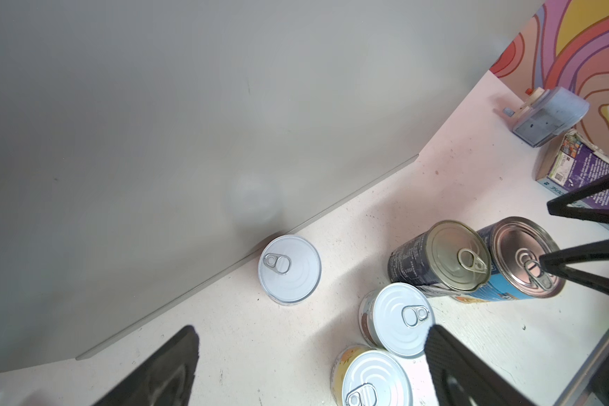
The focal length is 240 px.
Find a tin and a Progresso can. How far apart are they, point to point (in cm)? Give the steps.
Tin: at (397, 320), depth ≈ 26.9 cm
Progresso can: at (441, 261), depth ≈ 25.0 cm
Difference in the image plane ≈ 7.8 cm
Depth difference = 26.9 - 25.0 = 1.9 cm
Distance = sqrt(difference in the image plane^2 + depth difference^2) = sqrt(7.8^2 + 1.9^2) = 8.0 cm
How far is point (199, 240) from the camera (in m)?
0.199
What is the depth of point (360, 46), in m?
0.124
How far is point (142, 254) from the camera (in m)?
0.167
